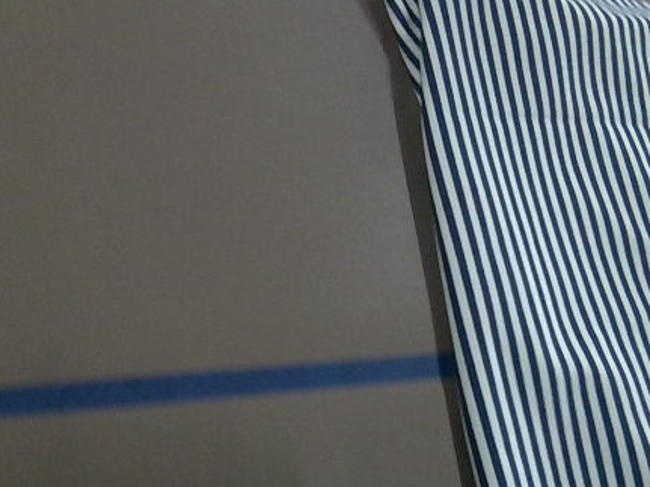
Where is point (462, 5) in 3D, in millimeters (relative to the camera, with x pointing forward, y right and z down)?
(297, 58, -100)

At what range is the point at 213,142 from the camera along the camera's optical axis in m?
0.257

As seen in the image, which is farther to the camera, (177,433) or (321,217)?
(321,217)

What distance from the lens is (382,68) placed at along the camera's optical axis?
0.943ft

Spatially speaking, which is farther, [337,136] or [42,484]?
[337,136]

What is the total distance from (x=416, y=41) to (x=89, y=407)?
18.8 cm

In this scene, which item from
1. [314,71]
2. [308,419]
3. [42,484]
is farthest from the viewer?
[314,71]

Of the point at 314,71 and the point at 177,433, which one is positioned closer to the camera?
the point at 177,433

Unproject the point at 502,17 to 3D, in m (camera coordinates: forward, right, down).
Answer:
(0.300, 0.076, -0.096)

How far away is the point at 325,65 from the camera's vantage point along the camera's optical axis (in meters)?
0.281

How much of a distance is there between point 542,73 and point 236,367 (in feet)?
0.597

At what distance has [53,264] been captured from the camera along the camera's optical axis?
8.99 inches

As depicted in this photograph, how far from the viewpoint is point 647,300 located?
0.283 metres

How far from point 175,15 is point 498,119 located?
132mm

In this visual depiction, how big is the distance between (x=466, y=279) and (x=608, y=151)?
9.9 centimetres

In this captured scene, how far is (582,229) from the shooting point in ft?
0.937

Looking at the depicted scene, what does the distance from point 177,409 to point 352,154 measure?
0.373 feet

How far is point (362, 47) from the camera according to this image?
289 millimetres

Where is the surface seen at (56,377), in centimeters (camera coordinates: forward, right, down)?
(21.5, -8.0, 4.0)

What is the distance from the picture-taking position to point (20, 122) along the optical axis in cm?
24.3

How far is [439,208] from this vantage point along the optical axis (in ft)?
0.880

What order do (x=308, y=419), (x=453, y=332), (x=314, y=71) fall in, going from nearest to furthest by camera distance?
(x=308, y=419), (x=453, y=332), (x=314, y=71)
